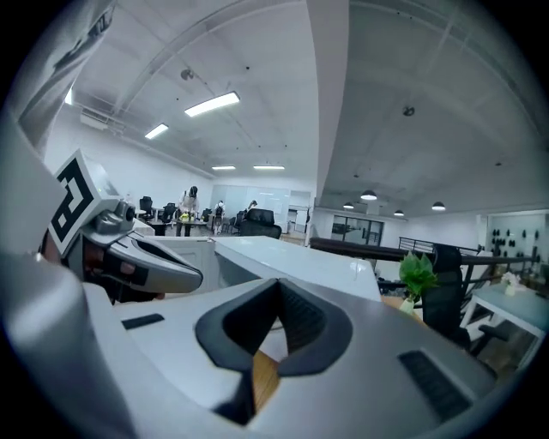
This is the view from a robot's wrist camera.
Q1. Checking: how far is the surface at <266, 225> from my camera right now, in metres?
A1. 1.5 m.

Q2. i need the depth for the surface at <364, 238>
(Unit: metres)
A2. 5.0 m.

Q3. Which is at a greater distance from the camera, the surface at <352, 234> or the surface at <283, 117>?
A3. The surface at <352, 234>.

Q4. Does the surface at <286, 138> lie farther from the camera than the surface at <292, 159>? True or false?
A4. False.

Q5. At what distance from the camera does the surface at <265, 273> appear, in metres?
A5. 0.2 m.

